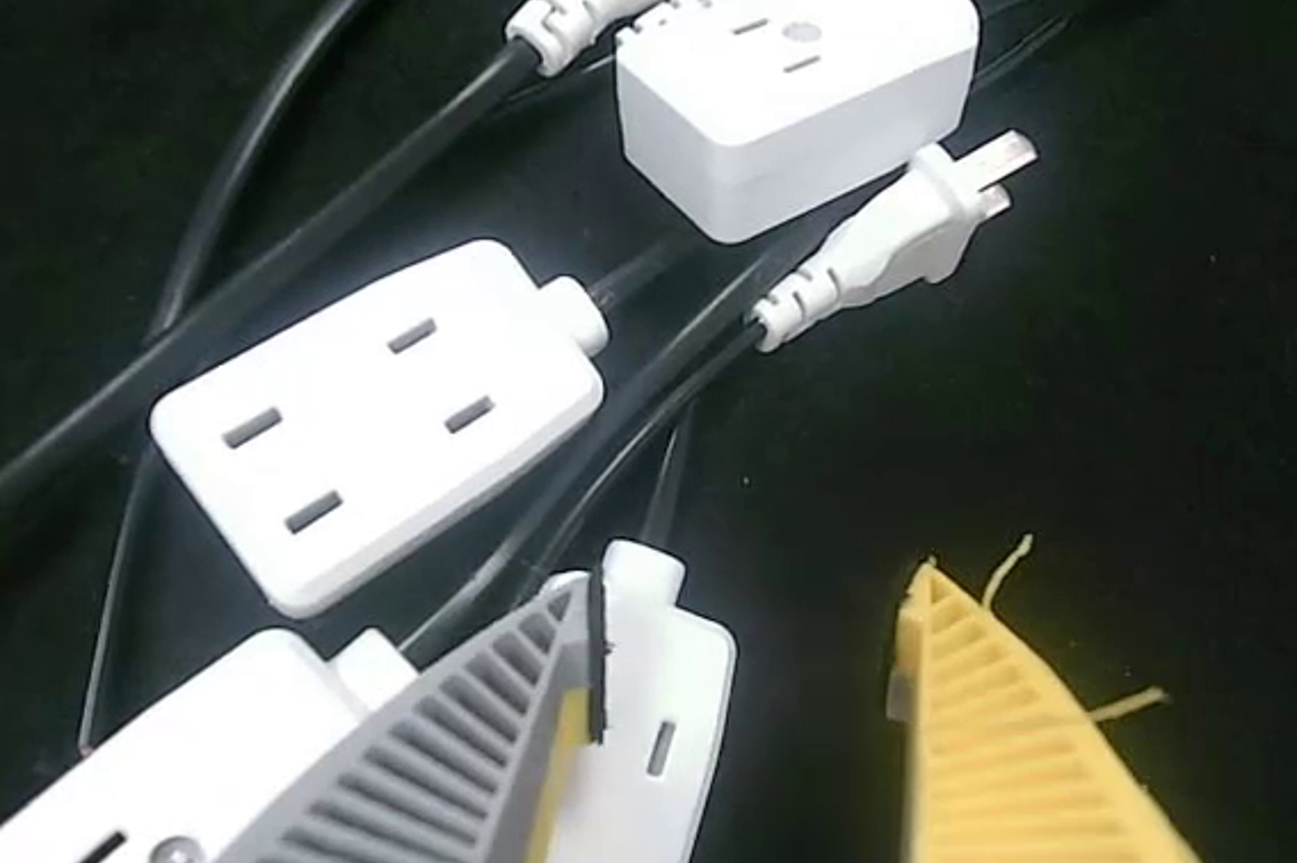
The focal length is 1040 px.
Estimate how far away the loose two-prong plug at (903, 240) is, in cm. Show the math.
Physical size ~ 4.3 cm
Endpoints: (811, 327), (1017, 135)
Apparent size = sqrt((1017 - 811)**2 + (327 - 135)**2) = 282 px
Depth = focal length * physical size / apparent size = 1040 * 4.3 / 282 = 15.9 cm
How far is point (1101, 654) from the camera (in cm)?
17.7
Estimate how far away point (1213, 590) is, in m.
0.186
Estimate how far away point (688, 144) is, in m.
0.143
